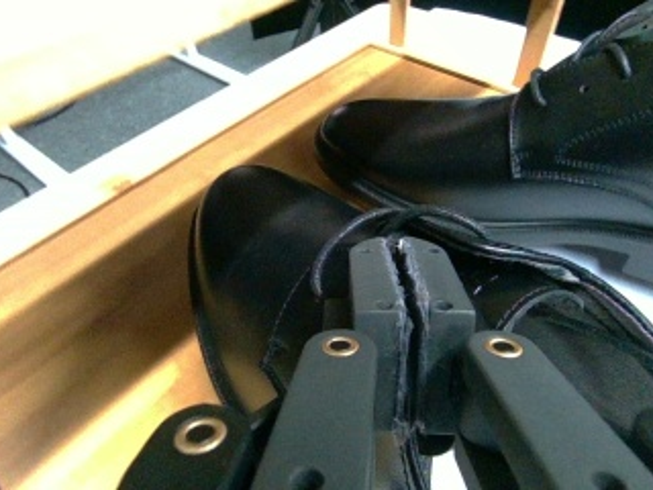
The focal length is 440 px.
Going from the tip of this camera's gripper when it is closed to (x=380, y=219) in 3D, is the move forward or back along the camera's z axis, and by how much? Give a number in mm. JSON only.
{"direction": "forward", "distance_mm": 38}

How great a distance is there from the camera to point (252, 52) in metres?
2.01

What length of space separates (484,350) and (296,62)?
1.406 feet

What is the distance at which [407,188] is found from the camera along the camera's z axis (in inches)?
9.83

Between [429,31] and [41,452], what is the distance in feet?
1.55

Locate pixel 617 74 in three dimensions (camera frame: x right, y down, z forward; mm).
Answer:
(124, -73, 181)

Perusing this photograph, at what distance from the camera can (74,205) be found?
32.9 cm

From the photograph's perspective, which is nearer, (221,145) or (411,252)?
(411,252)

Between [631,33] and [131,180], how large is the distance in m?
0.32

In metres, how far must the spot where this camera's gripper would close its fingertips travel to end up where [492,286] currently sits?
0.03

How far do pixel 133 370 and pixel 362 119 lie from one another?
19.2cm

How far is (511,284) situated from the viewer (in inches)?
4.57

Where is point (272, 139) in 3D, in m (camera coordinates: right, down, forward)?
(-0.043, -0.085, 0.363)

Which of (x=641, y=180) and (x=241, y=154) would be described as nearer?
(x=641, y=180)

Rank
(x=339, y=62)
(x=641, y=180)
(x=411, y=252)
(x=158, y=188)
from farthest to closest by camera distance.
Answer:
(x=339, y=62)
(x=158, y=188)
(x=641, y=180)
(x=411, y=252)

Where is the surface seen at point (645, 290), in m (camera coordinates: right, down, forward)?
(0.187, 0.027, 0.246)

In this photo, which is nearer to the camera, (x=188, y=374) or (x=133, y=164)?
(x=188, y=374)

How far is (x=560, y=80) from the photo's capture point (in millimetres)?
198

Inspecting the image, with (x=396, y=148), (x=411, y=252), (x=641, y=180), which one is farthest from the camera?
(x=396, y=148)

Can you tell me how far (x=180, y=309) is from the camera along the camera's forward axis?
0.26 meters

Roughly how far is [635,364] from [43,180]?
1772 millimetres

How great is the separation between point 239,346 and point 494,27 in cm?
44.7

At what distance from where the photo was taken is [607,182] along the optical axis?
7.57 inches

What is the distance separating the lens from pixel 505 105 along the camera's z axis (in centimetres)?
21.7

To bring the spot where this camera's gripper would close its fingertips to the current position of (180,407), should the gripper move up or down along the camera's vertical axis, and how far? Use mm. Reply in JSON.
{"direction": "down", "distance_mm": 74}

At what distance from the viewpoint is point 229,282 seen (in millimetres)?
188

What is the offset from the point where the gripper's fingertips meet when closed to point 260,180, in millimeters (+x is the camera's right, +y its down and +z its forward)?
(-51, -41, 119)
